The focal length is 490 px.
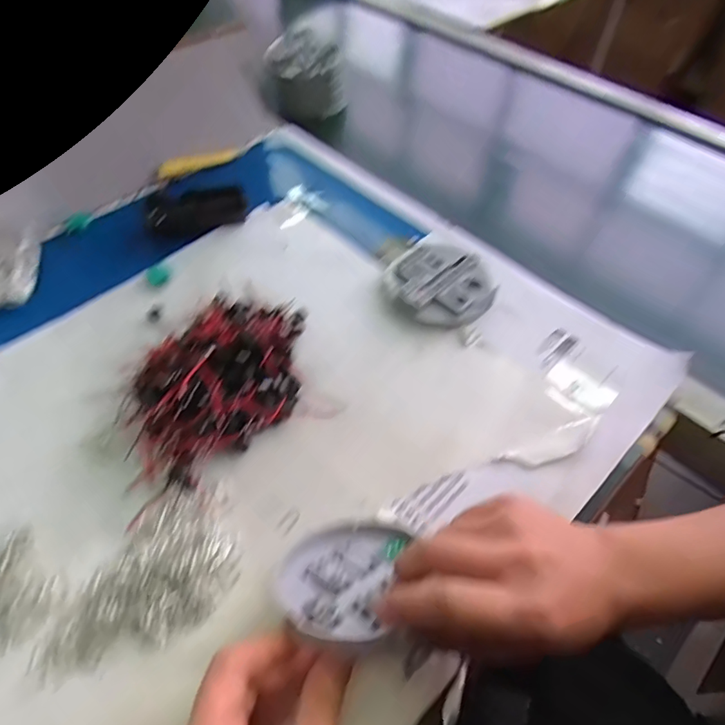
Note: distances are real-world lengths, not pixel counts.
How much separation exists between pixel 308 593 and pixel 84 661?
0.484ft

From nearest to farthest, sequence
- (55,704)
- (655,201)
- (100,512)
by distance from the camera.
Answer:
1. (55,704)
2. (100,512)
3. (655,201)

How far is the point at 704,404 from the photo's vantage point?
41.5 cm

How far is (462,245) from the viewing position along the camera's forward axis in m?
0.532

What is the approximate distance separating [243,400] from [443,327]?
0.193 meters

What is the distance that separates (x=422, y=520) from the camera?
35.8 centimetres

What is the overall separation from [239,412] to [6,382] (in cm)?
21.0

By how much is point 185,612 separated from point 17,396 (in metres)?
0.239

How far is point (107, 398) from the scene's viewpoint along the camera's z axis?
0.395 m

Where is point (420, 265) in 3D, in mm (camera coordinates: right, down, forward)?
(56, -95, 476)

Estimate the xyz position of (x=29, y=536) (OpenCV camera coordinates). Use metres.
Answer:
(-0.237, 0.123, 0.347)

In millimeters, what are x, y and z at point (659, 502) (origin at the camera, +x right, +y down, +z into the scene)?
(356, 168, 586)

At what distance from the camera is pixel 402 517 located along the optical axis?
1.175 ft

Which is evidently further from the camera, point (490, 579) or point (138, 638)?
point (138, 638)

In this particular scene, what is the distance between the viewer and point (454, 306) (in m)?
0.454

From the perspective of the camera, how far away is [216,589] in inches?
12.82

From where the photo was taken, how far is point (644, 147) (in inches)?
27.02

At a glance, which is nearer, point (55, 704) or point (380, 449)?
point (55, 704)

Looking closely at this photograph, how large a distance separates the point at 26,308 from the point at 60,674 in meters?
0.332

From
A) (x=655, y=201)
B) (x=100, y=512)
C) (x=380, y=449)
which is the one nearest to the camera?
(x=100, y=512)

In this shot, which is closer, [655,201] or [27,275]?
[27,275]

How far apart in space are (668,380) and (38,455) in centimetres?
52.6

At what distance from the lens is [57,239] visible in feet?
1.699
